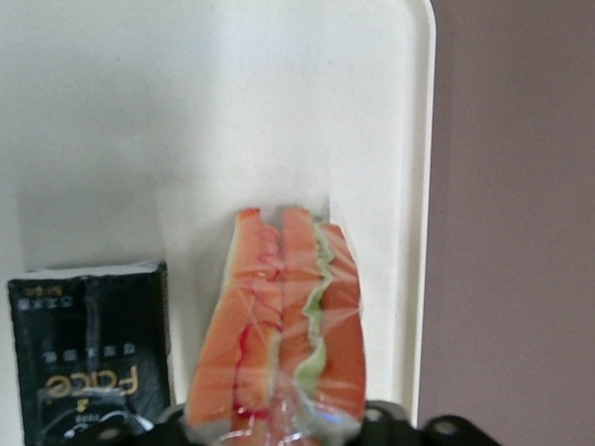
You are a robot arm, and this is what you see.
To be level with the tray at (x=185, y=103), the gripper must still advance 4.2 centimeters.
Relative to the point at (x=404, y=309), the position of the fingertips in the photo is lower.
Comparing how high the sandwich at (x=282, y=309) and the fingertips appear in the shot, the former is higher.
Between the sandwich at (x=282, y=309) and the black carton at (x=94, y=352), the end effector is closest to the sandwich.
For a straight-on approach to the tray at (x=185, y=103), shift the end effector 5.0 centimeters to the left and 10.6 centimeters up.
